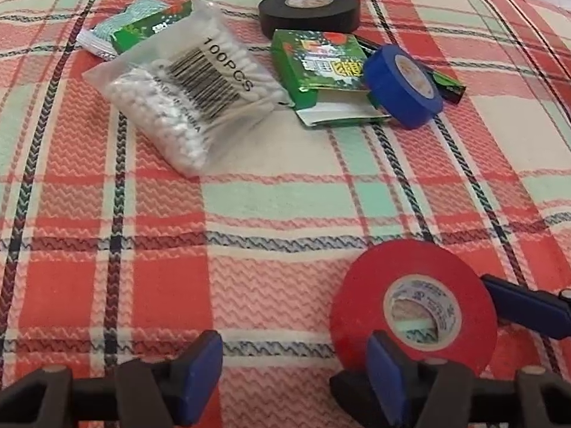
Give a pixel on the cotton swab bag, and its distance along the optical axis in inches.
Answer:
(191, 89), 7.9 inches
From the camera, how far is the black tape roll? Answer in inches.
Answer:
Somewhere near 11.3 inches.
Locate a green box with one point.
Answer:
(323, 68)
